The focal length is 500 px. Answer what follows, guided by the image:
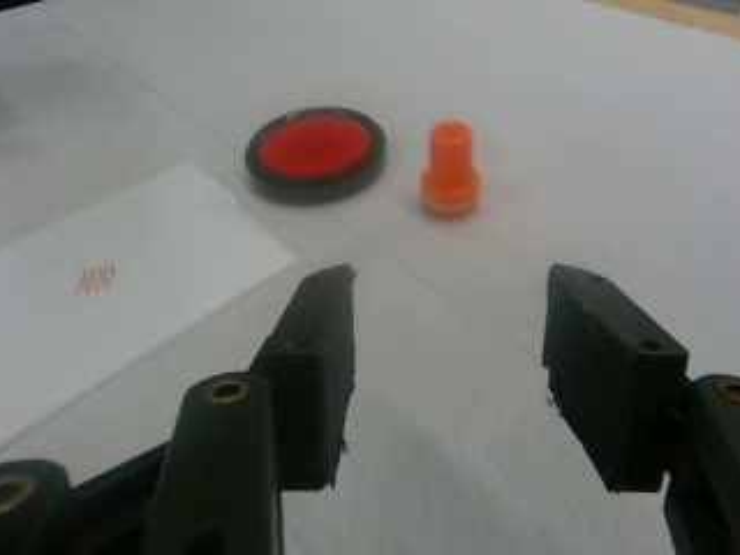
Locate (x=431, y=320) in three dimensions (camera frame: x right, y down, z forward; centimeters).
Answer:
(2.3, 1.6, 18.5)

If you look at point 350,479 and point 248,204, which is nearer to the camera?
point 350,479

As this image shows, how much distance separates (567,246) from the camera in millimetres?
202

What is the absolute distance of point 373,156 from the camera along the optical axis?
238mm

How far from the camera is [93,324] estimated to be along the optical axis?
0.201 metres

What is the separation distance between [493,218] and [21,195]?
0.777 ft

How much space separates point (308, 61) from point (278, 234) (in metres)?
0.176

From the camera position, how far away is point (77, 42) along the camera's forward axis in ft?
1.324

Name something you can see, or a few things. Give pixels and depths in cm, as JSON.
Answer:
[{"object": "small orange plastic stamp", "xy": [452, 172], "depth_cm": 21.0}]

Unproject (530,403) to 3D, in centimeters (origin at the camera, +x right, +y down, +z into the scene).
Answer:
(5.2, 4.0, 15.7)

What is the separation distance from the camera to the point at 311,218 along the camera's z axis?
23.2 cm

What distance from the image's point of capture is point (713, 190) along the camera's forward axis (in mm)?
215

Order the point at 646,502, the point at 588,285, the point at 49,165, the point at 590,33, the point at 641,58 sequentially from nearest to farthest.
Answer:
1. the point at 588,285
2. the point at 646,502
3. the point at 49,165
4. the point at 641,58
5. the point at 590,33

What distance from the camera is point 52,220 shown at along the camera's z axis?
0.250 meters

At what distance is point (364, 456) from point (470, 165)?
0.417ft

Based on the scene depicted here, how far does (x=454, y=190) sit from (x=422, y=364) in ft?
0.266

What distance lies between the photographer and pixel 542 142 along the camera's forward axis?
0.254 meters

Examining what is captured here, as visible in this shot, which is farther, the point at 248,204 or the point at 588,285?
the point at 248,204
